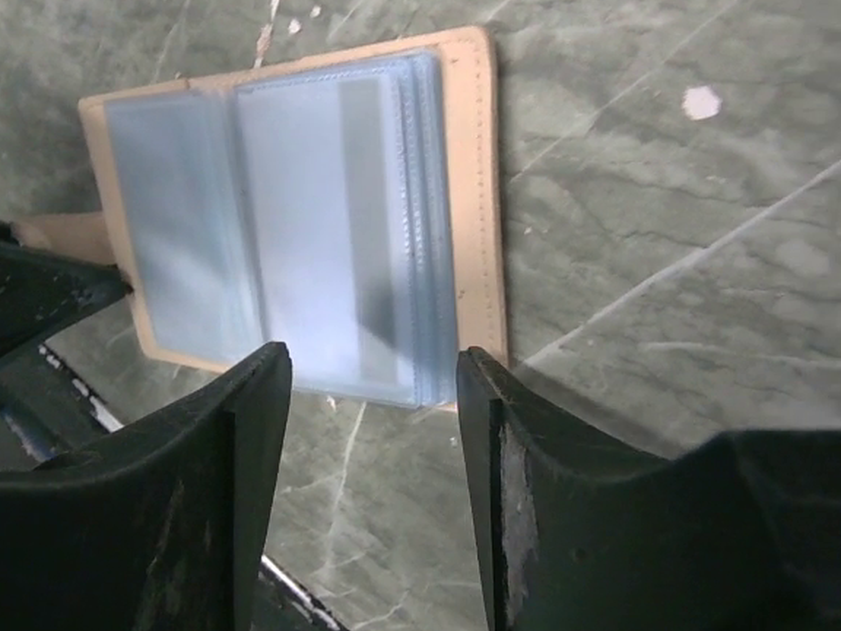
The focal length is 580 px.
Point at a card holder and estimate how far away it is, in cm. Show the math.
Position in the image: (314, 240)
Edge pixels: (270, 80), (321, 391)
Size in the image = √((321 − 270)² + (391 − 80)²) = 315 px
True size ≈ 9.8 cm
Depth = focal length × true size / size in the image = 580 × 9.8 / 315 = 18.0 cm
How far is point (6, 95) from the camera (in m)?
0.245
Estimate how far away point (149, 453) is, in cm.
7.7
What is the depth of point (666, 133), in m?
0.129
